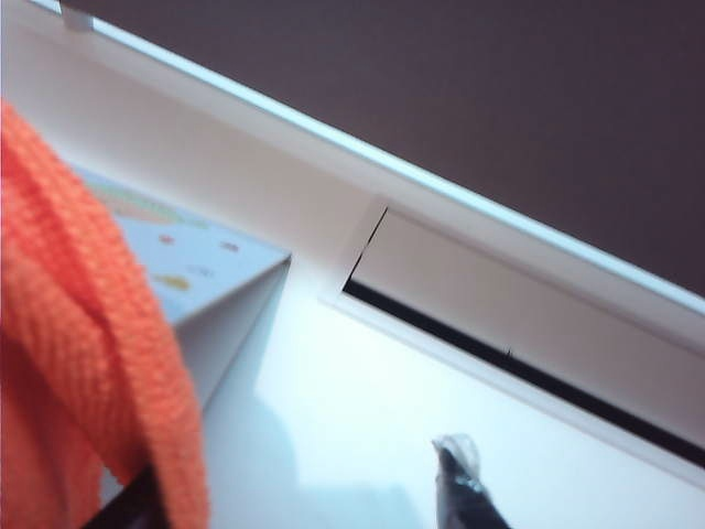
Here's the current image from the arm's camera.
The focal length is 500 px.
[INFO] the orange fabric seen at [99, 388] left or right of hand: left
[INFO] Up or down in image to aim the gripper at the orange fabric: up
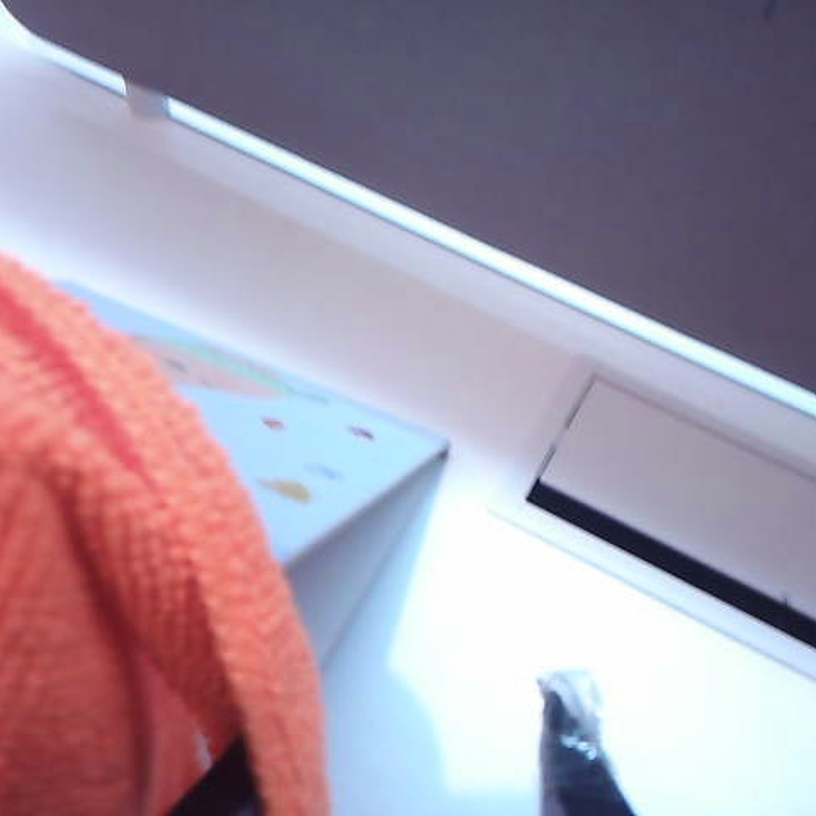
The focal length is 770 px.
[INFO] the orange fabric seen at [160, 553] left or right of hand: left
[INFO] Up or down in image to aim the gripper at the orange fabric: up
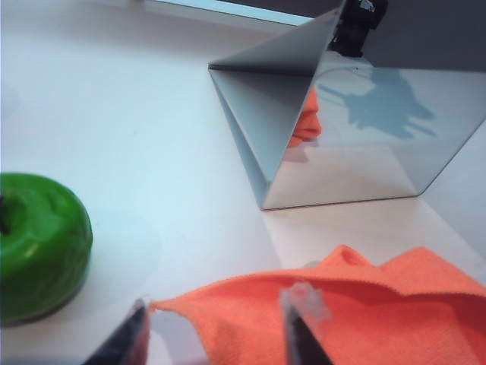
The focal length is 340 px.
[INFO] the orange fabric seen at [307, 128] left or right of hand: right
